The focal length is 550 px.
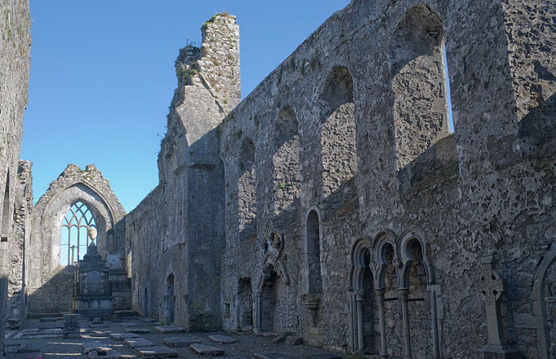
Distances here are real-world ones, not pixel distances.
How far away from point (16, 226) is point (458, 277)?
1661 cm

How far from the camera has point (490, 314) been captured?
5.96m

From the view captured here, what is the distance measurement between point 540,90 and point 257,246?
8.12 m

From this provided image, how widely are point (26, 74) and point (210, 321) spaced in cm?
830

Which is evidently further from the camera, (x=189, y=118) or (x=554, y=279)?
(x=189, y=118)

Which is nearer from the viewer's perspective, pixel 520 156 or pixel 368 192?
pixel 520 156

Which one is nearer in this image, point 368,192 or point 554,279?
point 554,279

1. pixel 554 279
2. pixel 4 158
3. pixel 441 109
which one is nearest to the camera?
pixel 554 279

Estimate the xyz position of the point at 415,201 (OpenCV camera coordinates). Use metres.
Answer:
(1.90, 0.30, 7.57)

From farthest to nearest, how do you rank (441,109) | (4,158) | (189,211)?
(189,211) > (441,109) > (4,158)

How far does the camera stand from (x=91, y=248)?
73.5 ft

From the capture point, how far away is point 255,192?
14.6 meters

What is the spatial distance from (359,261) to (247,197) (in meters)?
6.13

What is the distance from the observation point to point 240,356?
9.30 m

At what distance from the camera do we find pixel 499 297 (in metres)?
5.86

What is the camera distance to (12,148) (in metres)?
8.14

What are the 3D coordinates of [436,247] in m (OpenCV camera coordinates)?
(2.05, 0.88, 7.10)

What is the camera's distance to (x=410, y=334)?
7602 mm

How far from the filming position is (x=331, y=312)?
9533mm

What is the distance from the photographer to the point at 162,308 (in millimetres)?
18169

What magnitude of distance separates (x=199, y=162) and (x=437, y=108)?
8801 millimetres

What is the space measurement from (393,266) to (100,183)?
79.2 feet

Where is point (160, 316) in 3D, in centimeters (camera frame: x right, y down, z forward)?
(-393, 457, 1823)
